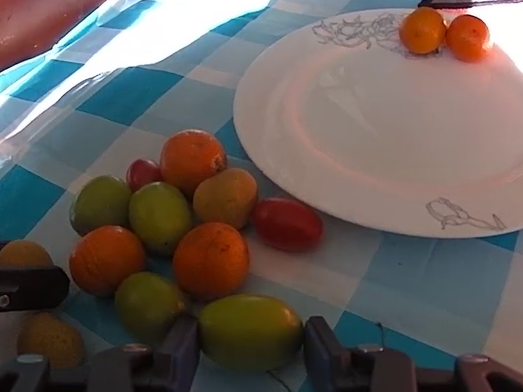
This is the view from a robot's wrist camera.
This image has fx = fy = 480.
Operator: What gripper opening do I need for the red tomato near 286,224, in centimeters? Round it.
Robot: 2 cm
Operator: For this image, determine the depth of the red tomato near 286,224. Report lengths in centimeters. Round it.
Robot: 19 cm
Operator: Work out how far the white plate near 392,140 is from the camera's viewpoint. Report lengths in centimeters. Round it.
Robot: 23 cm
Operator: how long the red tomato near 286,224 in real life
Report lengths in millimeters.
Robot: 31 mm
